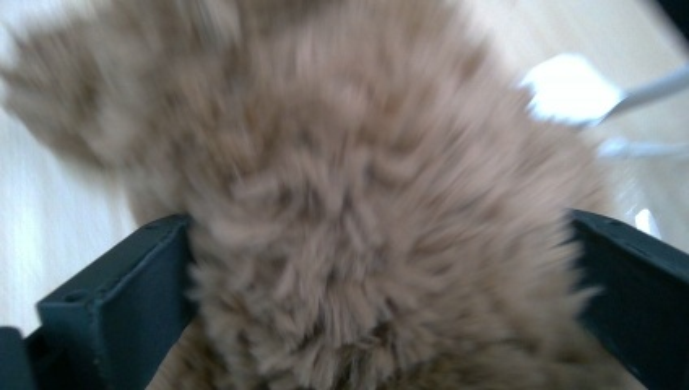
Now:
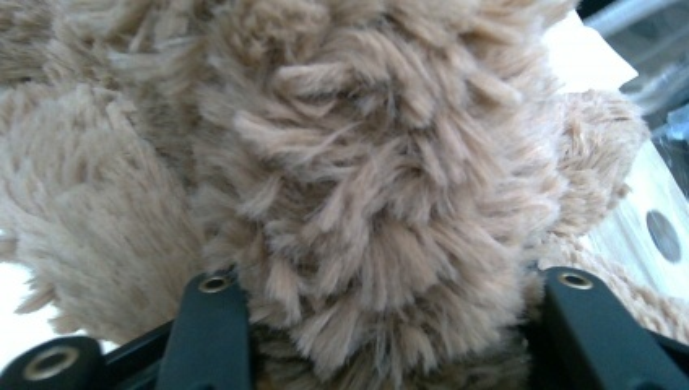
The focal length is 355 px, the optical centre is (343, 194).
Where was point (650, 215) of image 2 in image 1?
out of view
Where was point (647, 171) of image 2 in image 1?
out of view
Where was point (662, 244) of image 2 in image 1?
out of view
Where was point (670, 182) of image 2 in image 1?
out of view
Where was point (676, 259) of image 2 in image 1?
out of view
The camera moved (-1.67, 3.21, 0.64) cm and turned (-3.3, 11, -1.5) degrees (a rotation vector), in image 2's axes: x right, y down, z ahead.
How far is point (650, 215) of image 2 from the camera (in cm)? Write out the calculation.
In image 1: out of view, so can't triangulate
Depth by eye: about 32.9 cm
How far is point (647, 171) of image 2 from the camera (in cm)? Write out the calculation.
In image 1: out of view, so can't triangulate
Depth by eye: about 35.5 cm
